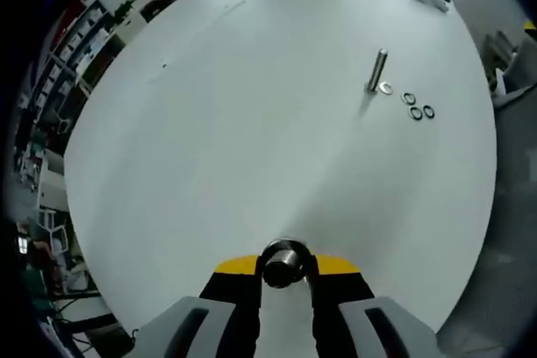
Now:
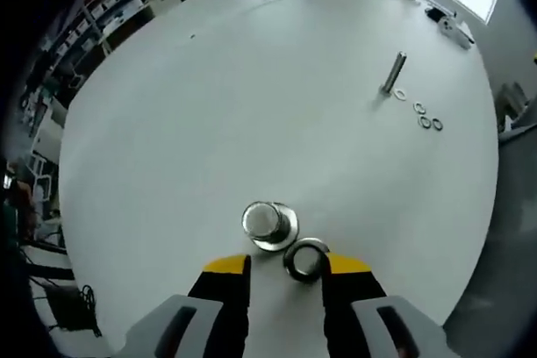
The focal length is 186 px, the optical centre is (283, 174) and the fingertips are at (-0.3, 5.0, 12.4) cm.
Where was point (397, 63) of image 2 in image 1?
[379, 61]
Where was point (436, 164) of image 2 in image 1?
[431, 156]
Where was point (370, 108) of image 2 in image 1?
[358, 111]
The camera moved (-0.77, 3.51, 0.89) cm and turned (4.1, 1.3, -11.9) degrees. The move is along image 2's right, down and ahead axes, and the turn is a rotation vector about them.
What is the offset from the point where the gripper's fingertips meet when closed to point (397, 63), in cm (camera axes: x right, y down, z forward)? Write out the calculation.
Same point in image 1: (379, 61)
Lens distortion: too large to triangulate
Estimated depth: about 13.7 cm
Right of the camera: about 11.6 cm
Down from the camera: about -11.2 cm
From the fingertips = (right, down, depth) - fingertips = (11.6, -11.2, 13.7) - (-0.3, 5.0, 12.4) = (11.9, -16.2, 1.3) cm
Between the fingers? no
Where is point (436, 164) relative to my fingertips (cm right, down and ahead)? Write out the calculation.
Same point in image 1: (431, 156)
Lens distortion: too large to triangulate
Estimated depth: about 15.1 cm
Right of the camera: about 16.6 cm
Down from the camera: about -1.1 cm
From the fingertips = (right, down, depth) - fingertips = (16.6, -1.1, 15.1) - (-0.3, 5.0, 12.4) = (16.9, -6.1, 2.7) cm
Between the fingers? no
